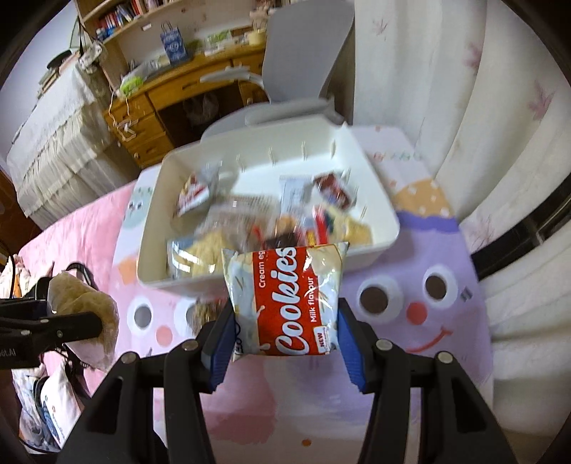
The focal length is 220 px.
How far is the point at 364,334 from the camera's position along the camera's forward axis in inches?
3.20

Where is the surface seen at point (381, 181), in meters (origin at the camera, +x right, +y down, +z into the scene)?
(0.166, -0.111, 0.346)

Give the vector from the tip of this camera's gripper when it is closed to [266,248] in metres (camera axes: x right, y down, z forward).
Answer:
(-0.026, -0.033, 0.134)

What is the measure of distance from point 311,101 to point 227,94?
1107 mm

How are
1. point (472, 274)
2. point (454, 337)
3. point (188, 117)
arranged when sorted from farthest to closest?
1. point (188, 117)
2. point (472, 274)
3. point (454, 337)

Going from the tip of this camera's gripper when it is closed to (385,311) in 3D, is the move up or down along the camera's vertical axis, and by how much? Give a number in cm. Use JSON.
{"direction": "down", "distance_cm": 4.9}

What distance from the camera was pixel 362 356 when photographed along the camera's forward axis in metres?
0.069

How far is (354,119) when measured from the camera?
53.1cm

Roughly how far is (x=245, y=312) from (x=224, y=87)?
158.9 centimetres

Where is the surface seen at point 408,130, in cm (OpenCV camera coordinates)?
(27.4, -26.0, 38.9)

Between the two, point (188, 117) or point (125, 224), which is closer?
point (125, 224)

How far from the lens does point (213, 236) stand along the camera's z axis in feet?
0.842

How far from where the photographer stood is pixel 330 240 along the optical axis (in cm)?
25.5

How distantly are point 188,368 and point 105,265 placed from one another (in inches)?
26.64

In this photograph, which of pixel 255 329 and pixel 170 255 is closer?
pixel 255 329

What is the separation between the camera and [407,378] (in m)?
0.054

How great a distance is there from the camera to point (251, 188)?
1.200ft

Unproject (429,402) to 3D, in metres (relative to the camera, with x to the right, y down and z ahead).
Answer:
(0.050, 0.055, 0.049)

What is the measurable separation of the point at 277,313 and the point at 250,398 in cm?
20.7

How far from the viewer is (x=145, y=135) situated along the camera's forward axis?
986mm

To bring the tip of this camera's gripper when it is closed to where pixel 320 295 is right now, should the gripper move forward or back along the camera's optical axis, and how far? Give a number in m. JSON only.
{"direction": "back", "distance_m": 0.025}

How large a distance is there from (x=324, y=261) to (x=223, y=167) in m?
0.336

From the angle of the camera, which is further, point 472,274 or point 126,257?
point 126,257

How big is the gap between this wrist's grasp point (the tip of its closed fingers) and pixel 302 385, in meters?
0.168

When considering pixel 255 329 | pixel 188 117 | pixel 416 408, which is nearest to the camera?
pixel 255 329

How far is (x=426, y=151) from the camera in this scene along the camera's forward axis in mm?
340

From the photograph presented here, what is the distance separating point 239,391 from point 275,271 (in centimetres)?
21.9
